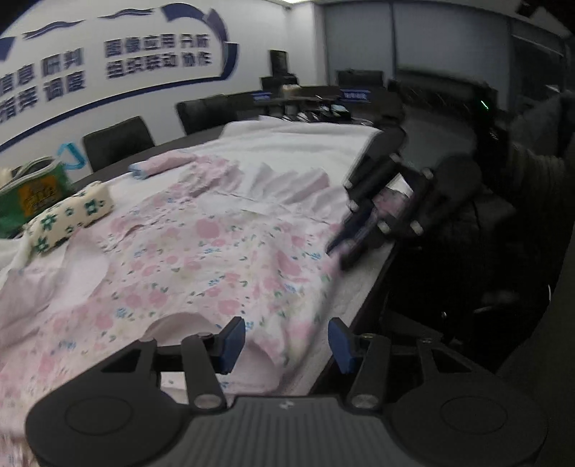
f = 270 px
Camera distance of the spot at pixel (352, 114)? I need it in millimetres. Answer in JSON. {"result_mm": 1252}
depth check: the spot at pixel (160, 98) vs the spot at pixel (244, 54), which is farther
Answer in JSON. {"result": "spot at pixel (244, 54)"}
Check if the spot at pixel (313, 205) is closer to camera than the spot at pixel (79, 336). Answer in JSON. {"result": false}
